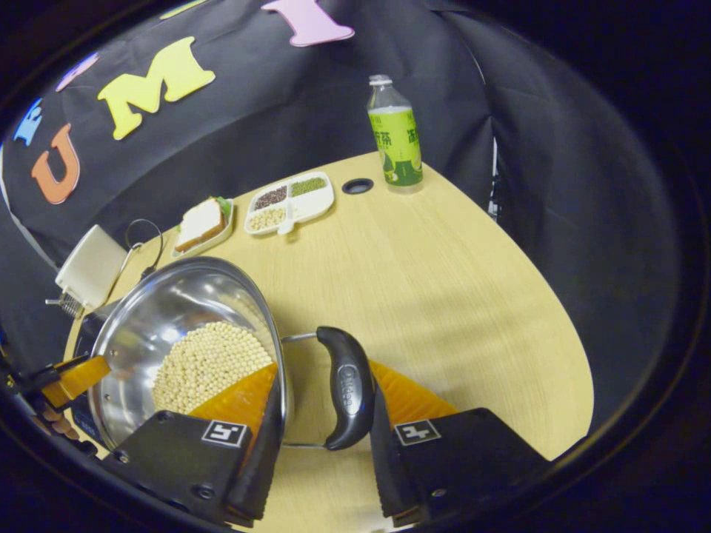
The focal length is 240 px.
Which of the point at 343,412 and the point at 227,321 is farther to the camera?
the point at 227,321

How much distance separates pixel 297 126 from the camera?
0.513 meters

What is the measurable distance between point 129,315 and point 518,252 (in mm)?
483

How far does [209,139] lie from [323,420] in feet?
2.324

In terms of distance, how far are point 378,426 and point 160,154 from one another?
77.7 cm

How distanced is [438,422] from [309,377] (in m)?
0.156

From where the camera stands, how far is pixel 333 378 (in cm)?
10.7

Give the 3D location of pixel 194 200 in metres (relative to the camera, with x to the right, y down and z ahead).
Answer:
(-0.472, -0.233, 0.570)

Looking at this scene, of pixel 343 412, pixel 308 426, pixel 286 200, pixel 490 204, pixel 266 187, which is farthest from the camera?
pixel 490 204

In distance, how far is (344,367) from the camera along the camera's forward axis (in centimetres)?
10.9

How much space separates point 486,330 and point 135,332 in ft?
1.292

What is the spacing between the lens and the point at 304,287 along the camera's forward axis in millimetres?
273

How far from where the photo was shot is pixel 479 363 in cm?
17.3

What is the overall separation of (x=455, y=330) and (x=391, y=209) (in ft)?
0.701

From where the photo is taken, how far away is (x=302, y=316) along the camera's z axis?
0.808ft

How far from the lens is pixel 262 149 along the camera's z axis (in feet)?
1.759

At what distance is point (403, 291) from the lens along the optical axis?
0.796 ft

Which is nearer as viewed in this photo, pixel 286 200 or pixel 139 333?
pixel 139 333

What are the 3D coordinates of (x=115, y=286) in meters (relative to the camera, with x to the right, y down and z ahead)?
(-0.641, 0.059, 0.394)

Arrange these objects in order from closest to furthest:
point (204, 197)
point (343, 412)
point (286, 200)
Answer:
point (343, 412) → point (286, 200) → point (204, 197)

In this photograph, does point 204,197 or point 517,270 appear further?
point 204,197

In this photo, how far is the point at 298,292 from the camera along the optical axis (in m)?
0.271

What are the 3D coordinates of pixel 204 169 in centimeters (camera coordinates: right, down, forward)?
(-40.9, -31.5, 51.7)
